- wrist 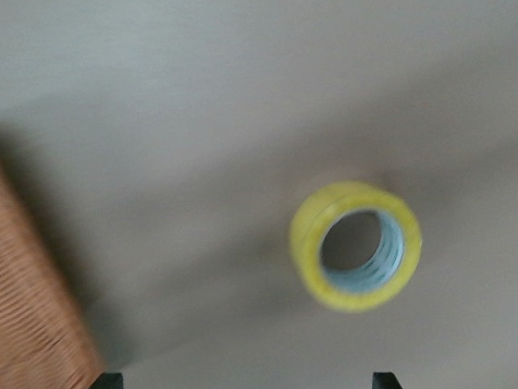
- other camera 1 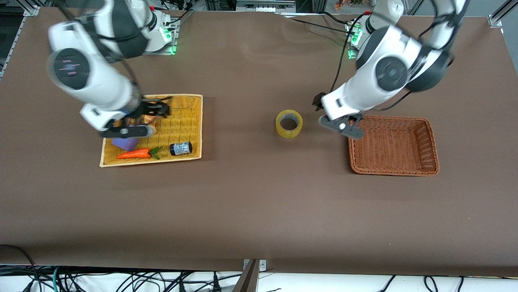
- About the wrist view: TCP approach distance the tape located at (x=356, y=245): 0.243 metres.
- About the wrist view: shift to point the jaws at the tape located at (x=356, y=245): 0.087 metres right / 0.019 metres up.
